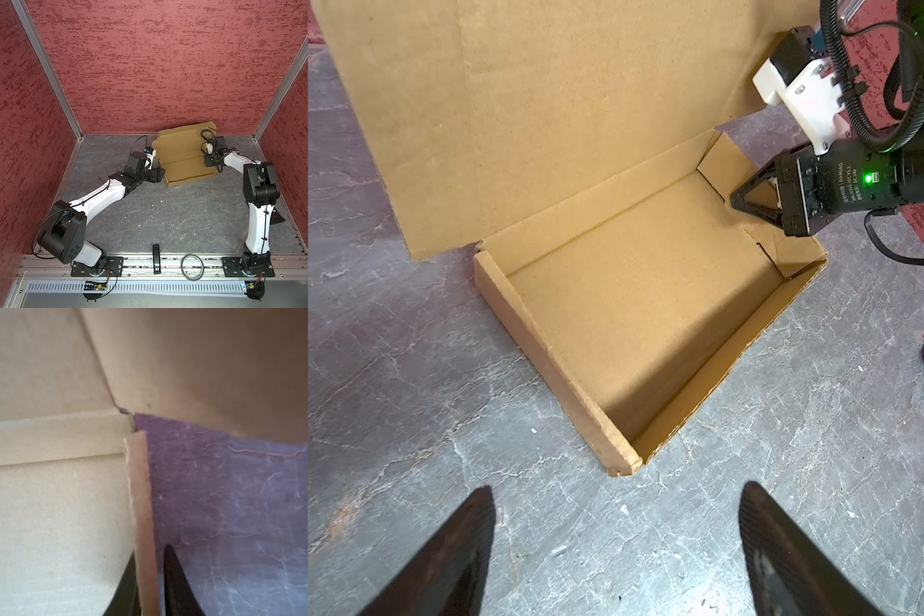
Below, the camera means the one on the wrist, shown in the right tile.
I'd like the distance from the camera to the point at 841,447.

0.323 meters.

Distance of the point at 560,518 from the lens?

0.226 meters.

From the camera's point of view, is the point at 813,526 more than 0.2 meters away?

Yes.

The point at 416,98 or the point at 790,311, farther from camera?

The point at 790,311.

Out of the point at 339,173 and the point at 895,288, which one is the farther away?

The point at 895,288.

